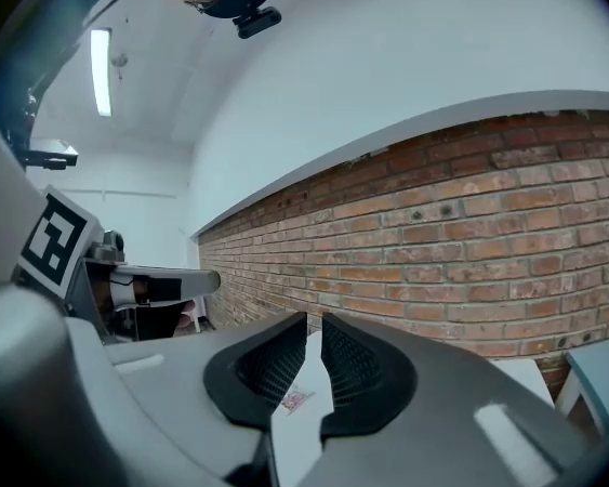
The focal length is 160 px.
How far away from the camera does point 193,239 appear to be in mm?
2349

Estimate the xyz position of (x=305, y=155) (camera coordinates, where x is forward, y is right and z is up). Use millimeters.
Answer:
(508, 0, 297)

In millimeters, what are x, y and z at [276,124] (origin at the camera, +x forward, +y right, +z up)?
(625, -133, 523)

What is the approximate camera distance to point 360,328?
0.085 metres

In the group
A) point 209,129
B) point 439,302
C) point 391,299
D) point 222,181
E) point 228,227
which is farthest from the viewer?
point 209,129

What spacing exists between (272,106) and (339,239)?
721 millimetres

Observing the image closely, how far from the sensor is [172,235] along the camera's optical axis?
2167mm

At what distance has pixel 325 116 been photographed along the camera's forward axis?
0.442 meters

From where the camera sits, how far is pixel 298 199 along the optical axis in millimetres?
739

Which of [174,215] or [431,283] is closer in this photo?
[431,283]

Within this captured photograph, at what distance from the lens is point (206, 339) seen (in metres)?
0.069

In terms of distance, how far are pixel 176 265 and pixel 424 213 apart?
115.16 inches

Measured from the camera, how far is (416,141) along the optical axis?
37.2cm

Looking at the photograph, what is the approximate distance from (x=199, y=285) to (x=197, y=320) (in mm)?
2601

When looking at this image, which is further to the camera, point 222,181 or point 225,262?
point 225,262

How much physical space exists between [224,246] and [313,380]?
1.364m

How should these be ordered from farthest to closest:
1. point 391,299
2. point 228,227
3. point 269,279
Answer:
point 228,227
point 269,279
point 391,299

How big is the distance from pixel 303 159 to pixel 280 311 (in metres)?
0.755

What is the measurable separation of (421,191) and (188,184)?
311.3cm

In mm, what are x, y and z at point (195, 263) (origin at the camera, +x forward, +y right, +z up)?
(2335, -1718, -321)

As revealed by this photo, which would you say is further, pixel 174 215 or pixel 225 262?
pixel 174 215

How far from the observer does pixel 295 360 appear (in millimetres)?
98

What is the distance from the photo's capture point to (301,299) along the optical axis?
0.747 meters
